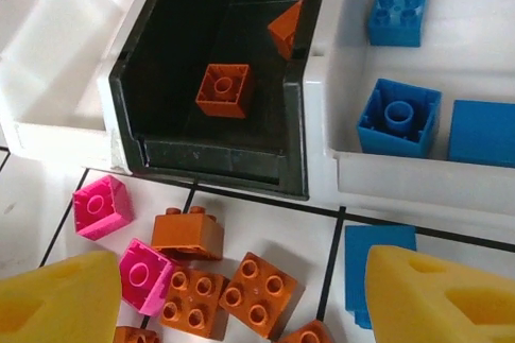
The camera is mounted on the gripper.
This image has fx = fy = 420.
Going sideways from the right border of the picture to the blue lego at (501, 134), would the path cross the blue brick at (397, 123)'s horizontal position? no
Shove the blue brick at (397, 123) toward the orange-brown brick at (260, 295): does it go right or left in this picture? left
If you sort the blue lego at (501, 134) and the orange-brown brick at (260, 295) by x ascending, which is at index 0, the orange-brown brick at (260, 295) or the blue lego at (501, 134)? the orange-brown brick
